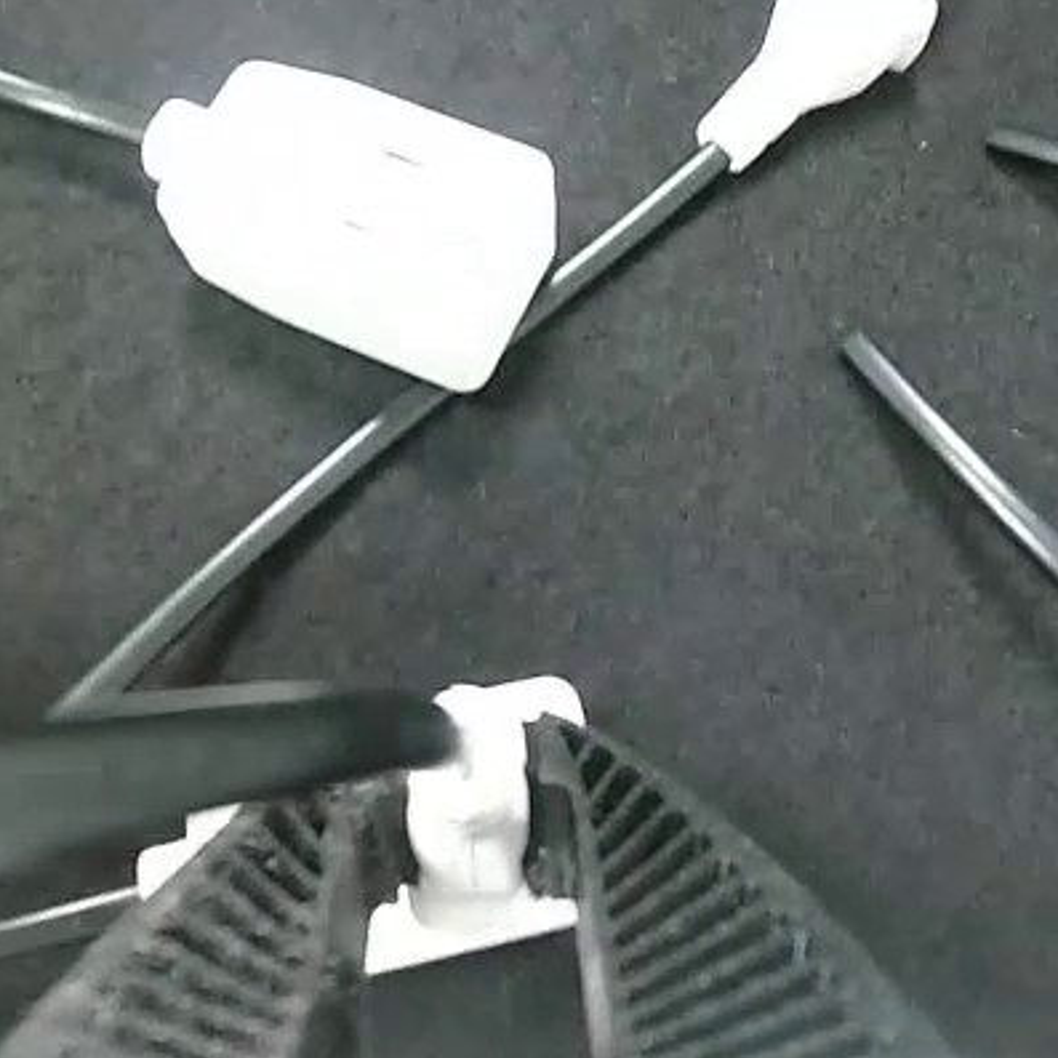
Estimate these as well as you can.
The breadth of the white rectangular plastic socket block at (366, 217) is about 33 millimetres.
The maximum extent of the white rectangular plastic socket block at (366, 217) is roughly 58 millimetres.
